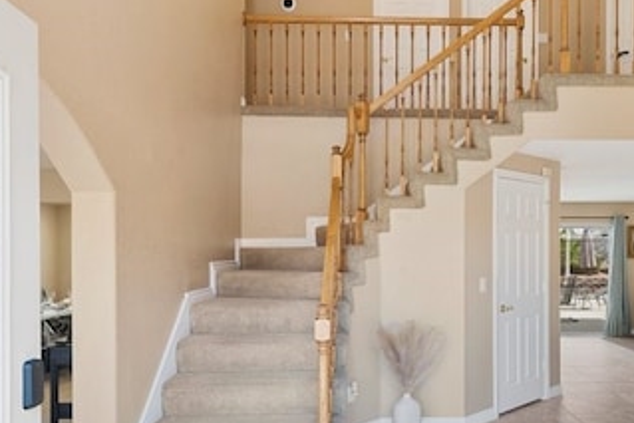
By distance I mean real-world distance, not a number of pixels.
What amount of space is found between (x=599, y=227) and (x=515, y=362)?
6.44 m

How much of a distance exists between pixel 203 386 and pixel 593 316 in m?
10.2

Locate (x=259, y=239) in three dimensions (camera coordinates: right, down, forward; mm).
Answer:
(-499, 273, 5403)

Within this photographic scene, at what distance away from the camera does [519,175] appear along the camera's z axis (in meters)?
5.01

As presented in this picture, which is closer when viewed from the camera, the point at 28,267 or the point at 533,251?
the point at 28,267

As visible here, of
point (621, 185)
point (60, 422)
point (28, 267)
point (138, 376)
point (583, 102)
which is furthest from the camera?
point (621, 185)

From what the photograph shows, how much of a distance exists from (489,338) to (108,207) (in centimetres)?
324

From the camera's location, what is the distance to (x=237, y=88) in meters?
5.31

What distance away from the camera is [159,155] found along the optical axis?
3468mm

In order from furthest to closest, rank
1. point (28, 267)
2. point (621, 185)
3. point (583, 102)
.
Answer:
point (621, 185) > point (583, 102) > point (28, 267)

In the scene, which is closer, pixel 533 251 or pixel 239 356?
pixel 239 356

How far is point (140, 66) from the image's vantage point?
3.22 metres

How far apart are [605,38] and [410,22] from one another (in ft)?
6.86

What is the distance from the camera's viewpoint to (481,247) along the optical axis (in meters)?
4.62

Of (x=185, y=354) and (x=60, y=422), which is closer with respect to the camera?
(x=185, y=354)

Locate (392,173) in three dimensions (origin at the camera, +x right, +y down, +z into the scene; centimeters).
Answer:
(74, -35, 537)

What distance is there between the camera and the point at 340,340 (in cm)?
387

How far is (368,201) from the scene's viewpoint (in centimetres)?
533

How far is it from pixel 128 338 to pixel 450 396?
101 inches

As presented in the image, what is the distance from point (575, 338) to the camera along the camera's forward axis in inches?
367

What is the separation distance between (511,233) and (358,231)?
1.53 m

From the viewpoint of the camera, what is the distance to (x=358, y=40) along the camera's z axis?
21.1 feet

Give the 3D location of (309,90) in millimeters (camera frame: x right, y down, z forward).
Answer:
(-40, -1264, 6180)
